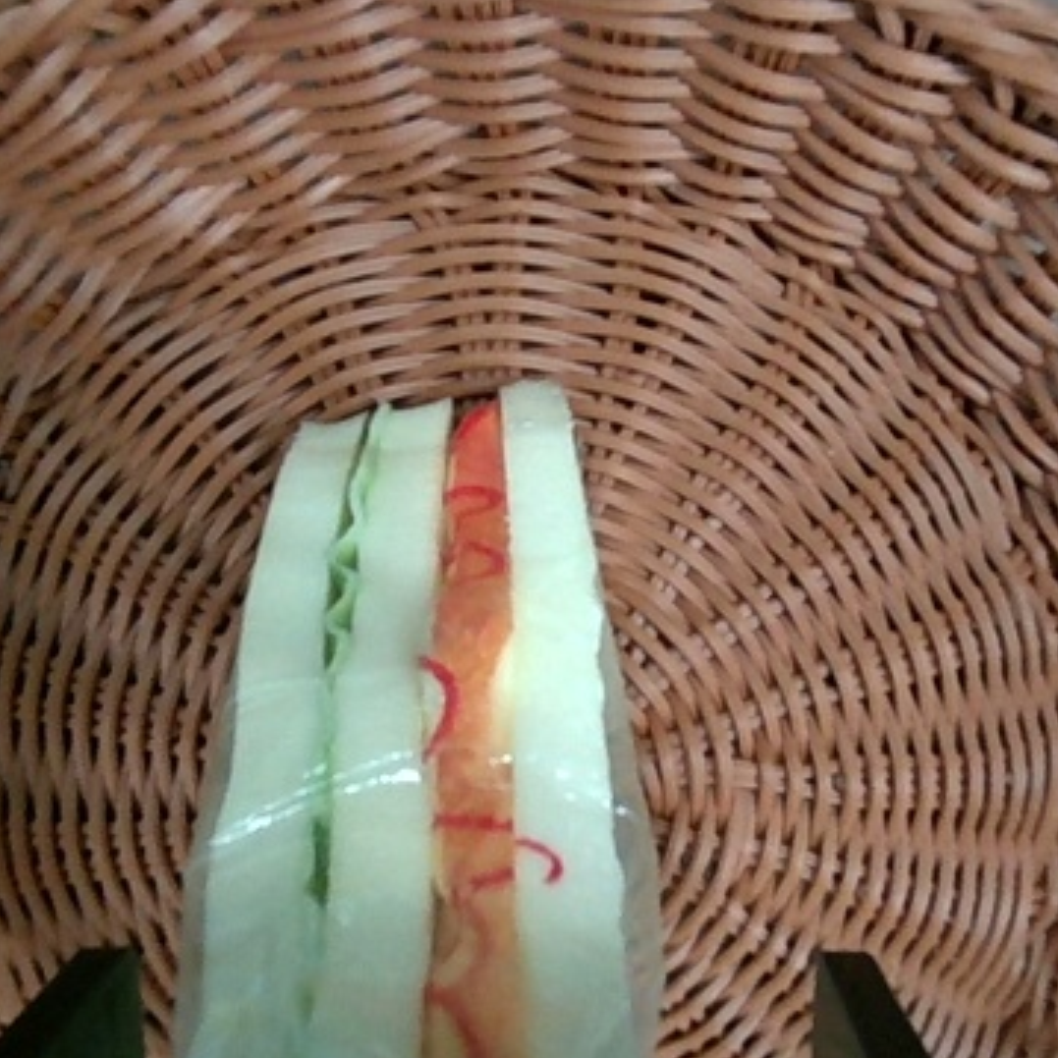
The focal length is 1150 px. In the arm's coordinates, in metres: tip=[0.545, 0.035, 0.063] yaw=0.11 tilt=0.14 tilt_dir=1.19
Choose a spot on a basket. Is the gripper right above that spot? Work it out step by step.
Basket: at (1012, 529)
Going straight down, the gripper lands at: (486, 967)
Offset right in the image: about 0.099 m
Offset up in the image: about 0.062 m
Image right, in the arm's axes = (cos(yaw), sin(yaw)) = (cos(0.11), sin(0.11)) = (0.994, 0.110)
Image up, in the arm's axes = (-sin(yaw), cos(yaw)) = (-0.110, 0.994)
Move = offset right * image right + offset up * image up = 0.099 * (0.994, 0.110) + 0.062 * (-0.110, 0.994) = (0.092, 0.073) m
New position = tip + move = (0.545, 0.035) + (0.092, 0.073) = (0.637, 0.108) m
Distance to move = sqrt(0.092^2 + 0.073^2) = 0.117 m
Lined up (within 0.02 m)? 0.117 >= 0.02, so no
